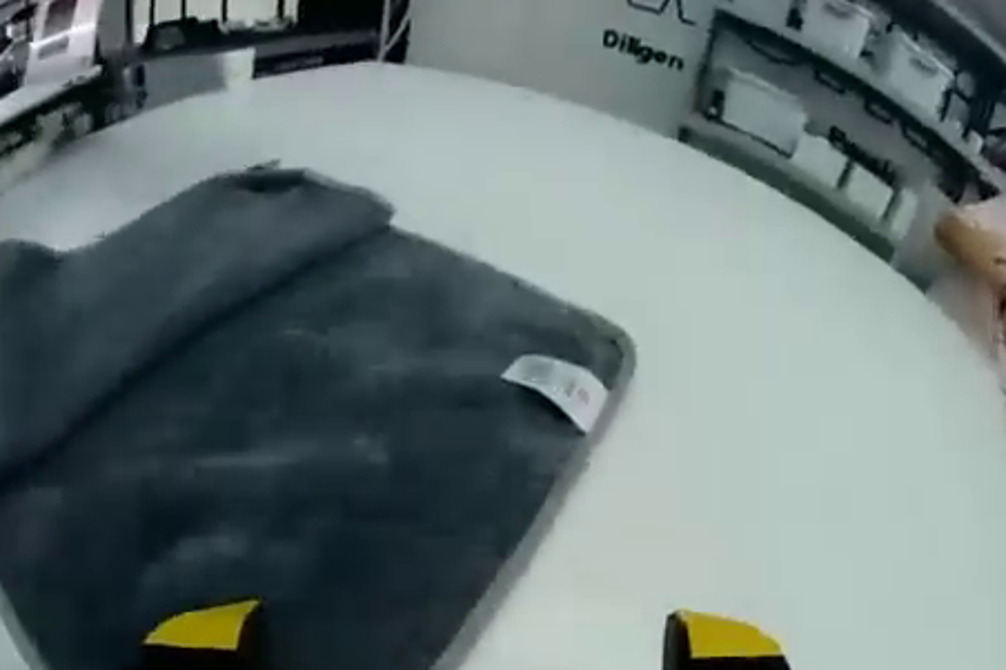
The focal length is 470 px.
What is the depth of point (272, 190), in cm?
33.4
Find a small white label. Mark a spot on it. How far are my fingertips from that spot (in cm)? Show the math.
Where the fingertips would meet: pixel (485, 587), depth ≈ 12.8 cm
Small white label: pixel (557, 383), depth ≈ 23.6 cm
Forward = object depth - fingertip depth = 23.6 - 12.8 = 10.8 cm
Right of the fingertips ≈ 4.6 cm
Down from the fingertips ≈ -6.2 cm
Total distance = sqrt(forward^2 + right^2 + down^2) = sqrt(10.8^2 + 4.6^2 + (-6.2)^2) = 13.3 cm
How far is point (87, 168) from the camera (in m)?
0.431
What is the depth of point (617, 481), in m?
0.203
